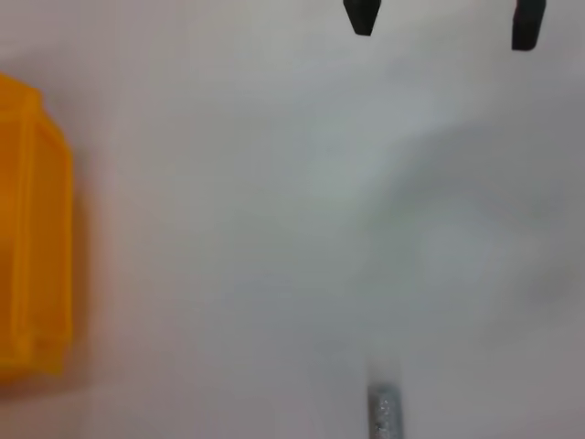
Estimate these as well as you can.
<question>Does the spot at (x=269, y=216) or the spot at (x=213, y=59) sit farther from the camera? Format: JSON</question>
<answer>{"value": "spot at (x=213, y=59)"}</answer>
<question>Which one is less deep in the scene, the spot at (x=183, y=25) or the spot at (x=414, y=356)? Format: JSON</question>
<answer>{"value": "spot at (x=414, y=356)"}</answer>
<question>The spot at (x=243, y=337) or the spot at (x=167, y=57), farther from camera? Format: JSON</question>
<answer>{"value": "spot at (x=167, y=57)"}</answer>
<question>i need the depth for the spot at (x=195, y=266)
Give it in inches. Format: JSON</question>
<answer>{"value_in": 11.6}</answer>
